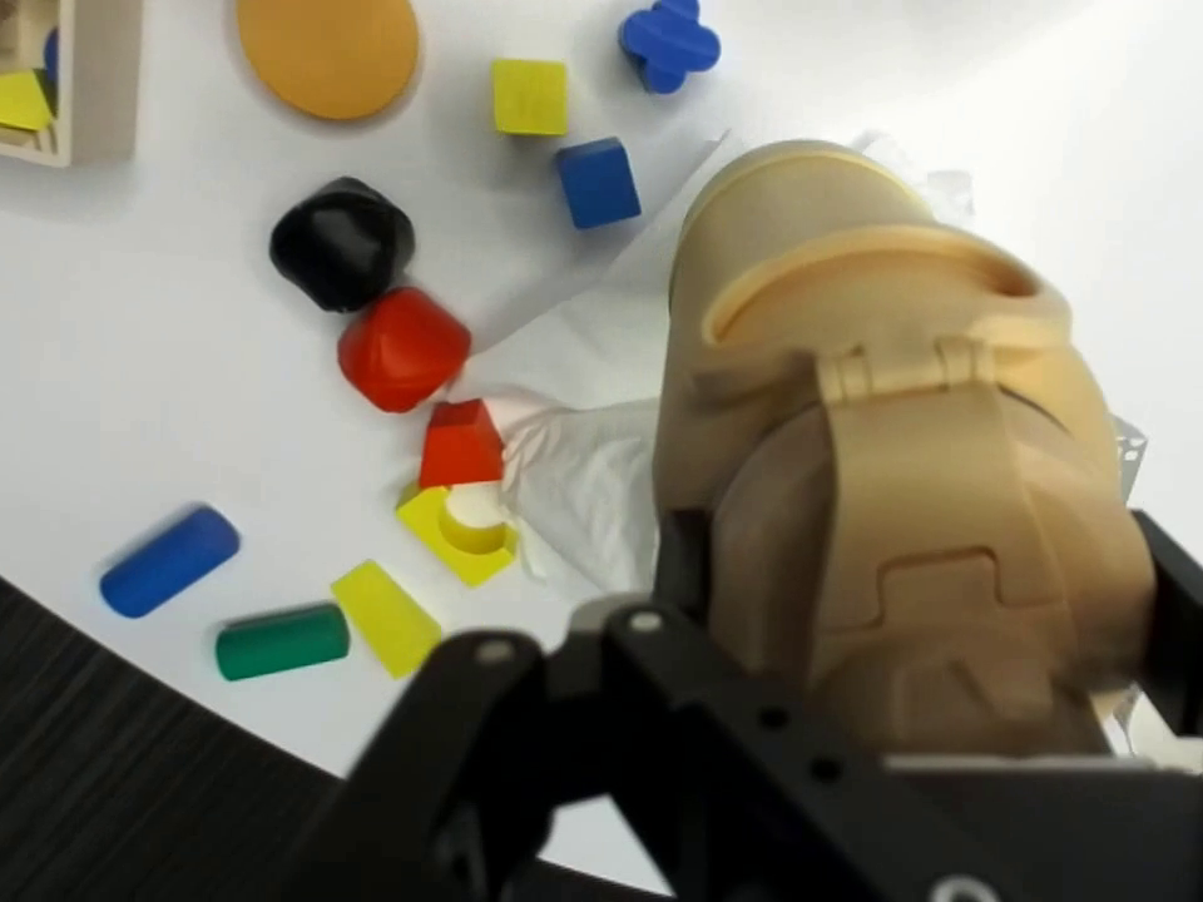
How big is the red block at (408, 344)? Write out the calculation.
Actual size: about 5.6 cm
Edge pixels: (361, 392), (444, 309)
Size in the image = sqrt((444 - 361)^2 + (392 - 309)^2) = 117 px
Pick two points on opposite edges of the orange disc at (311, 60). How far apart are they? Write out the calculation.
Actual size: about 6.9 cm
Edge pixels: (249, 60), (416, 60)
Size in the image = 416 - 249 = 167 px
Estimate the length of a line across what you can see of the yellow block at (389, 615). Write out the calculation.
Actual size: about 3.3 cm
Edge pixels: (363, 635), (412, 598)
Size in the image = sqrt((412 - 363)^2 + (635 - 598)^2) = 61 px
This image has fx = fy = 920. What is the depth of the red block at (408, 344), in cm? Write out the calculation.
Distance from the camera = focal length * actual size / size in the image = 920 * 5.6 / 117 = 44.0 cm
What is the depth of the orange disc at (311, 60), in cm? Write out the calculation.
Distance from the camera = focal length * actual size / size in the image = 920 * 6.9 / 167 = 38.0 cm
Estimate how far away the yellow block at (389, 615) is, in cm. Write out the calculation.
Distance from the camera = focal length * actual size / size in the image = 920 * 3.3 / 61 = 49.8 cm
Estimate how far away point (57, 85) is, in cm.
37.8
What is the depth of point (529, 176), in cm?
44.8
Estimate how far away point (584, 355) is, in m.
0.453
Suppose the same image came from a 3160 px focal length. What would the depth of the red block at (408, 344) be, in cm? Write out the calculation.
Distance from the camera = focal length * actual size / size in the image = 3160 * 5.6 / 117 = 151.2 cm
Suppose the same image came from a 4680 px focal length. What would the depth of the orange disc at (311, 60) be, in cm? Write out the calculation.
Distance from the camera = focal length * actual size / size in the image = 4680 * 6.9 / 167 = 193.4 cm
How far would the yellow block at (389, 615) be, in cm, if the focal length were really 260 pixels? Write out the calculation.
Distance from the camera = focal length * actual size / size in the image = 260 * 3.3 / 61 = 14.1 cm
